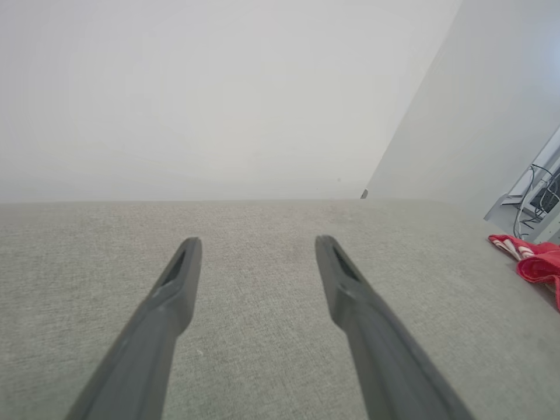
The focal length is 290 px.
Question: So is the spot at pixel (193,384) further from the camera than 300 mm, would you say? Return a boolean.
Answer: false

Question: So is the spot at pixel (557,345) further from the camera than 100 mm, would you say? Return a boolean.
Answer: true

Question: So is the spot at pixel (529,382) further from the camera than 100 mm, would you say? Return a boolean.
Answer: true

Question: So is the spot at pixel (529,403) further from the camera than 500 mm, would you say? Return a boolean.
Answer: false

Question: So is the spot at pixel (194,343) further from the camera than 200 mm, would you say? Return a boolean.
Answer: false

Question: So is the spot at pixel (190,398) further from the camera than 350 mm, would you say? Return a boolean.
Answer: false

